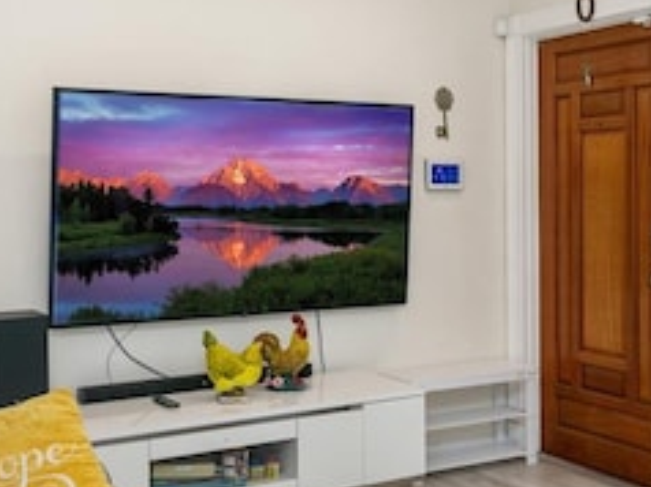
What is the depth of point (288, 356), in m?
4.277
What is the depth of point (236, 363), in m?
4.059
